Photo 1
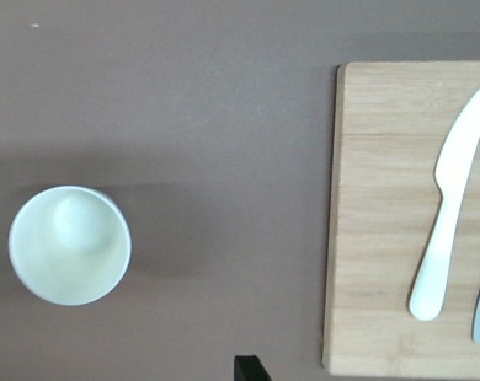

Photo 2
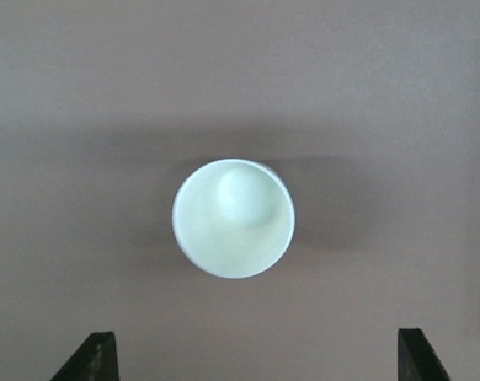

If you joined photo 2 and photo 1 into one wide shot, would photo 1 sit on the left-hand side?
No
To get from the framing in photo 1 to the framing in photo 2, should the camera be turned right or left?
Left
